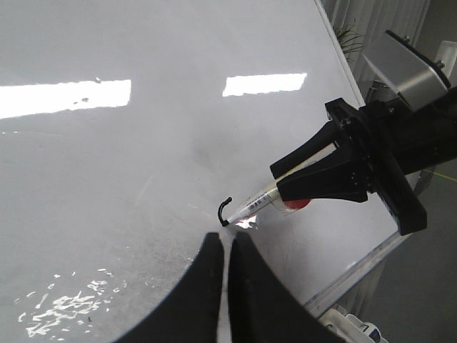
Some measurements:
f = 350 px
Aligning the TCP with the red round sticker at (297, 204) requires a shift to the right.
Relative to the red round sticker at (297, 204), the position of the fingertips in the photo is lower.
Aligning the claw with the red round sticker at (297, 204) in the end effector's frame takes 0.065 m right and 0.080 m down.
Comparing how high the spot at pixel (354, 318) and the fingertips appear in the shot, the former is lower.
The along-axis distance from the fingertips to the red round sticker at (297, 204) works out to 0.185 m.
